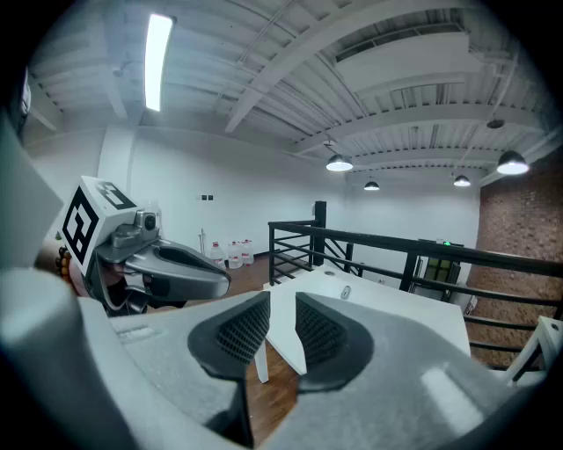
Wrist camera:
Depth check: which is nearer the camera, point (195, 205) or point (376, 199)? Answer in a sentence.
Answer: Between point (195, 205) and point (376, 199), the one more in the foreground is point (195, 205).
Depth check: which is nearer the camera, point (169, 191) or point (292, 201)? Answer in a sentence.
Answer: Between point (169, 191) and point (292, 201), the one more in the foreground is point (169, 191).
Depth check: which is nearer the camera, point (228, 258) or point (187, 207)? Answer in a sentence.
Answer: Between point (228, 258) and point (187, 207), the one more in the foreground is point (187, 207).
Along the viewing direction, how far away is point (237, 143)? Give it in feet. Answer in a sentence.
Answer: Point (237, 143) is at a depth of 8.3ft.
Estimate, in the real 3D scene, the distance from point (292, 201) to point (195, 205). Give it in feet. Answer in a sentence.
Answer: The segment joining point (292, 201) and point (195, 205) has a length of 7.6ft.
